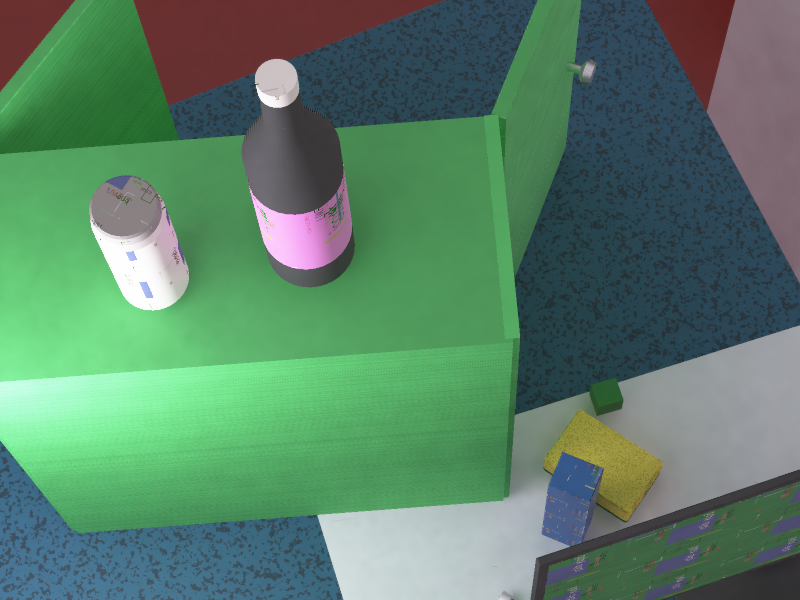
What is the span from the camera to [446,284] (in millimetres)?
1558

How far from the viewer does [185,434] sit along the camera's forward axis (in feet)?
5.595

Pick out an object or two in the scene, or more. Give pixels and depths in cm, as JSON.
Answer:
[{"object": "jar", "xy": [139, 242], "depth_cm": 143.4}, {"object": "bottle", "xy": [297, 182], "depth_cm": 138.1}]

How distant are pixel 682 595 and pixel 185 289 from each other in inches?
27.33

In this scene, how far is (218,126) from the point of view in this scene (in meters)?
2.179

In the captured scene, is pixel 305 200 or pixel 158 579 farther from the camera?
pixel 158 579

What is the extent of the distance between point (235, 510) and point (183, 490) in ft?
0.327

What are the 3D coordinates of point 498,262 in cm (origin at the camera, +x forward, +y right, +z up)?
(156.3, 8.4, 3.2)

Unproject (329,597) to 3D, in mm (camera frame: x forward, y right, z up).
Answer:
(1964, -76, -319)

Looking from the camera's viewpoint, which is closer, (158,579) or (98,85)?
(98,85)

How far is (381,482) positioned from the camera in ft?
6.227

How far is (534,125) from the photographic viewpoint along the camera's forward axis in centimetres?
181.4

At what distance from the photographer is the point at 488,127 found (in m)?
1.611

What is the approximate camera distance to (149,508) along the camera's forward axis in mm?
1929

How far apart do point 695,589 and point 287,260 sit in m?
0.681

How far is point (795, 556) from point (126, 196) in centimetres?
89.2

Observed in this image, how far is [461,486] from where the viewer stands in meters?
1.933

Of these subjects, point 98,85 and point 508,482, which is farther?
point 508,482
